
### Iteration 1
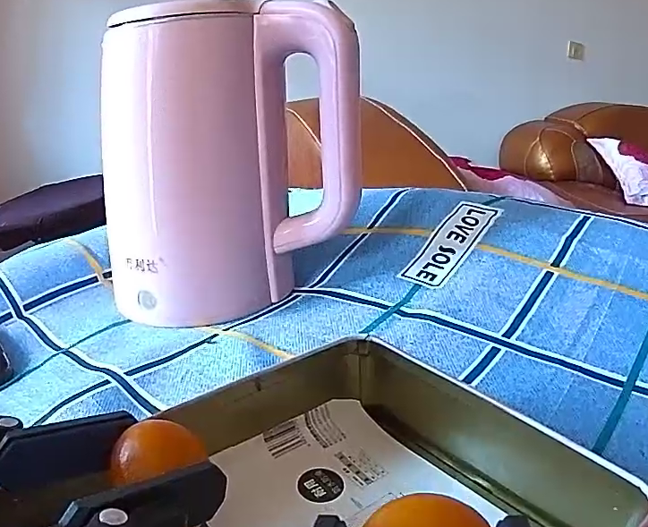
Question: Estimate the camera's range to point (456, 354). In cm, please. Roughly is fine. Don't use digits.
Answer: Thirty centimetres


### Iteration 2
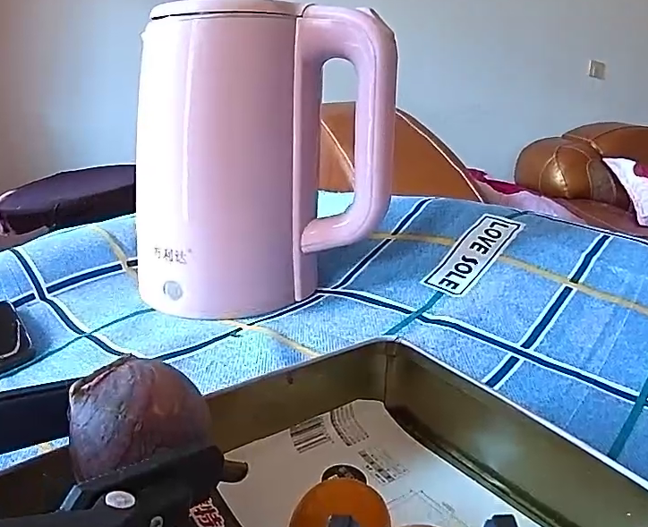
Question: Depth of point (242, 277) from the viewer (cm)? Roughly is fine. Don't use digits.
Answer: Thirty-seven centimetres

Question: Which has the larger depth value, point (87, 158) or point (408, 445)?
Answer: Point (87, 158)

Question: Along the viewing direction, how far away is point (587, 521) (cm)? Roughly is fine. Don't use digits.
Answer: Seventeen centimetres

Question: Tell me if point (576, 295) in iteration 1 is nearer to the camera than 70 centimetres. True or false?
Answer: True

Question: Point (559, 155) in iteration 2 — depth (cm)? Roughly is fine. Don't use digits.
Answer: Two hundred twenty-five centimetres

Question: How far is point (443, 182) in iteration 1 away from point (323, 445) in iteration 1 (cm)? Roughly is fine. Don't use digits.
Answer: Ninety-four centimetres

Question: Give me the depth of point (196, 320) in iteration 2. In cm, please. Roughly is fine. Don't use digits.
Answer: Thirty-seven centimetres

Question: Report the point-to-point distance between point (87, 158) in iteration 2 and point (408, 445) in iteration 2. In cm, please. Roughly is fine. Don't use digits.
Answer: Two hundred nineteen centimetres

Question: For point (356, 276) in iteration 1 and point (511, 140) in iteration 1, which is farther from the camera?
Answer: Point (511, 140) in iteration 1

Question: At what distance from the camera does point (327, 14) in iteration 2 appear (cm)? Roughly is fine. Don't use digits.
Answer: Thirty-three centimetres

